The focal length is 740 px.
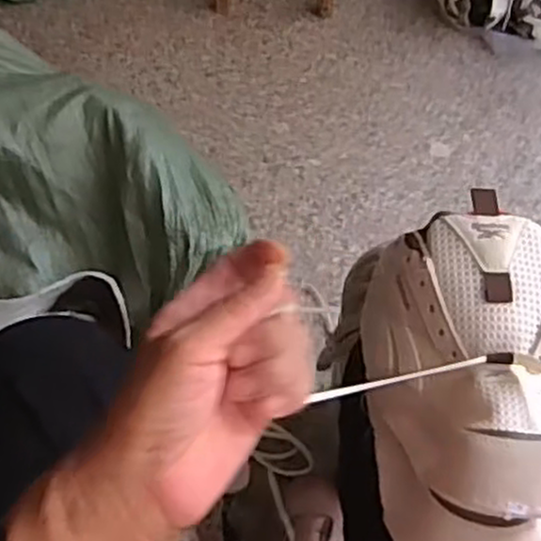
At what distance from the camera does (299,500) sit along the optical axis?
0.825m

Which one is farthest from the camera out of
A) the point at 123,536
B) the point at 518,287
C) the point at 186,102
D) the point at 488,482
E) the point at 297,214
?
the point at 186,102

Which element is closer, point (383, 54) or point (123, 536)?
point (123, 536)

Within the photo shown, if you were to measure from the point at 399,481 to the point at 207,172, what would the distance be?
569 mm

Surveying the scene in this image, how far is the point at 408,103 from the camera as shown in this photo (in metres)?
1.166

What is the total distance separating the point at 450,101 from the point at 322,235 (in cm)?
34.0

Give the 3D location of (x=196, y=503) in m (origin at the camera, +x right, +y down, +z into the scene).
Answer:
(-0.031, 0.097, 0.325)

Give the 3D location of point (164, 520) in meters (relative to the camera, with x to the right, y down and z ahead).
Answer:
(-0.043, 0.101, 0.318)

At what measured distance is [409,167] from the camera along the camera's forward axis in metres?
1.095

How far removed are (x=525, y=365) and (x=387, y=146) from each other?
75.0cm

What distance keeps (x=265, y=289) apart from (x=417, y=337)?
0.438 feet

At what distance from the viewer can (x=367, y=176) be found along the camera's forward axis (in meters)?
1.089

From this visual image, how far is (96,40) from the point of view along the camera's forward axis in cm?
124.0

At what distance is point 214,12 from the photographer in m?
1.276

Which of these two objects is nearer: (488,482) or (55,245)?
(488,482)

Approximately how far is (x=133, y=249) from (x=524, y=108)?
682 mm

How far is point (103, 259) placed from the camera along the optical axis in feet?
2.943

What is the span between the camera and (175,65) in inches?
47.61

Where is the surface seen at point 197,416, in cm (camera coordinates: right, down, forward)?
(-3.0, 6.0, 32.0)

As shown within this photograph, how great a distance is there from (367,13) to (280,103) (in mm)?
281

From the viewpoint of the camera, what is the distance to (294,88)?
3.879 feet

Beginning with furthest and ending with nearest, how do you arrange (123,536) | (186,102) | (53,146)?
(186,102)
(53,146)
(123,536)

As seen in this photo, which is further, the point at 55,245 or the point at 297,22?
the point at 297,22
